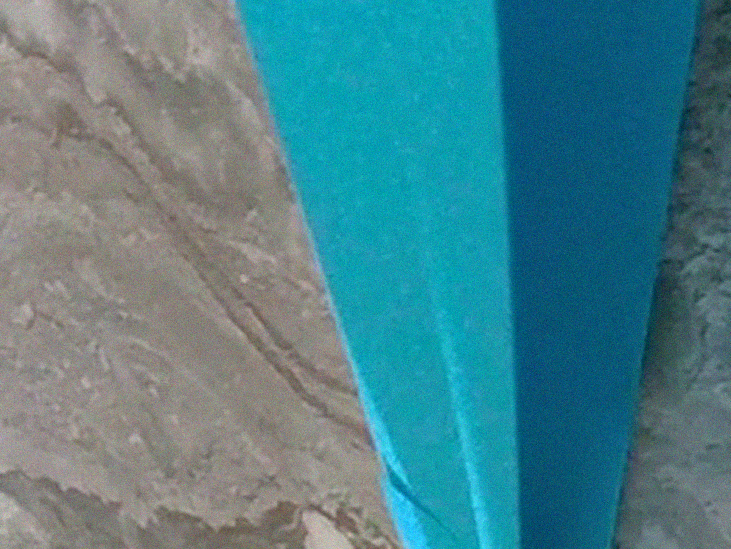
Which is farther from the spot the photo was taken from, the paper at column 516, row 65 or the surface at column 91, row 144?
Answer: The surface at column 91, row 144
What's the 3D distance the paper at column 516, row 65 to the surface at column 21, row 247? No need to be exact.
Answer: Approx. 0.17 metres
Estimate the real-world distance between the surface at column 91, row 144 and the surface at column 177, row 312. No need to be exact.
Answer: Approx. 0.03 metres
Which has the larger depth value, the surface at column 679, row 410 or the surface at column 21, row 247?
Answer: The surface at column 21, row 247
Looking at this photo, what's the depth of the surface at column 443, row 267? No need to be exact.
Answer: Approx. 0.12 metres
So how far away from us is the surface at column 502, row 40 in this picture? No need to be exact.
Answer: Approx. 0.10 metres
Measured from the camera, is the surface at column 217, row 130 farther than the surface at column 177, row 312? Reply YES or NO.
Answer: NO
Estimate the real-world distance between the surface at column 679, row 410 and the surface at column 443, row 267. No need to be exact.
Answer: Approx. 0.03 metres
